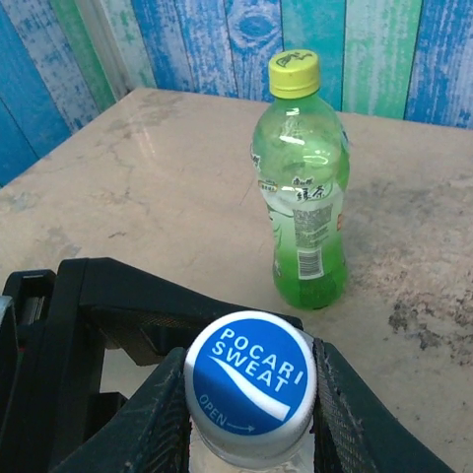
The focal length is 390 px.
The real width of the yellow-green cap is roughly 0.028 meters.
Width-wise, the green bottle comes in at 0.060 meters.
The distance from the camera to the green bottle is 0.238 meters.
From the look of it, the yellow-green cap is 0.214 meters from the camera.
